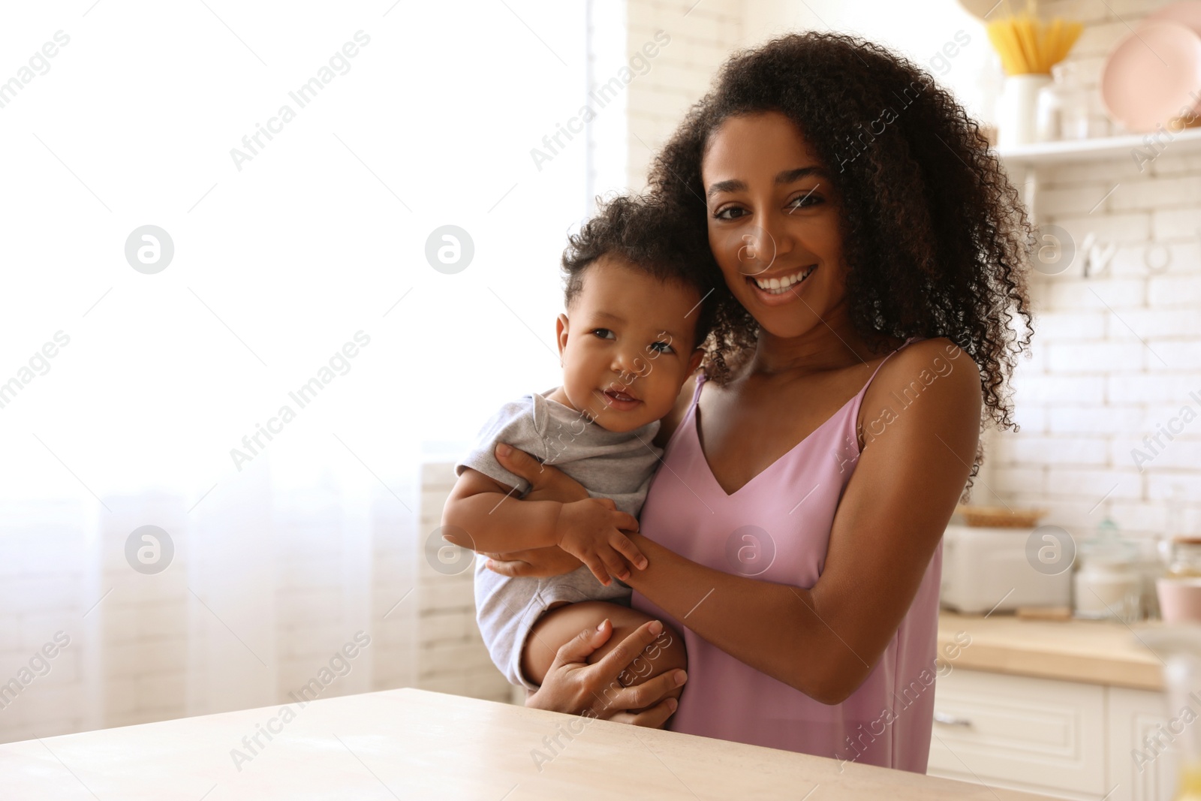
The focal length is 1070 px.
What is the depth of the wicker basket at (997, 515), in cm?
308.4
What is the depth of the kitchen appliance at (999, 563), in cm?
301.6
